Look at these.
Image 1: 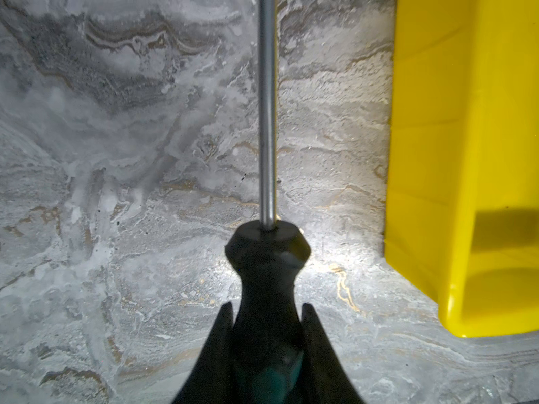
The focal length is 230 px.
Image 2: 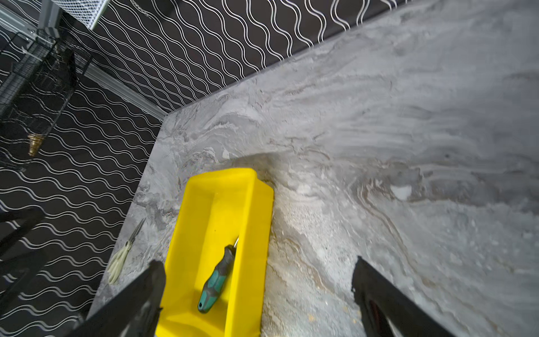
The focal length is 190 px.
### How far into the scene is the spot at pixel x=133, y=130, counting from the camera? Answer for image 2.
About 79.1 cm.

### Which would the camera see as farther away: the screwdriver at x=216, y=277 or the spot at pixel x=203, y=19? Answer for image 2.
The spot at pixel x=203, y=19.

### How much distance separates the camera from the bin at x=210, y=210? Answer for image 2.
About 41.6 cm.

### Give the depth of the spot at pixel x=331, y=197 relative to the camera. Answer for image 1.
About 18.7 cm.

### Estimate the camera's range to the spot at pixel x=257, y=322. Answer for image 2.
About 26.7 cm.

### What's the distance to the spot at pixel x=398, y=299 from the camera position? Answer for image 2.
About 6.8 cm.

